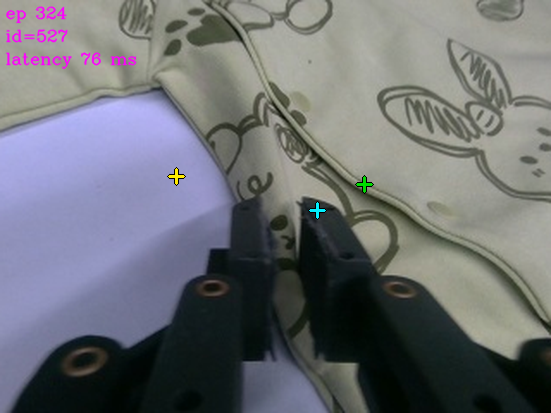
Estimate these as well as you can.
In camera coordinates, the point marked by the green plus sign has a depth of 13 centimeters.
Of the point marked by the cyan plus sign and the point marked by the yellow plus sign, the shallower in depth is the point marked by the cyan plus sign.
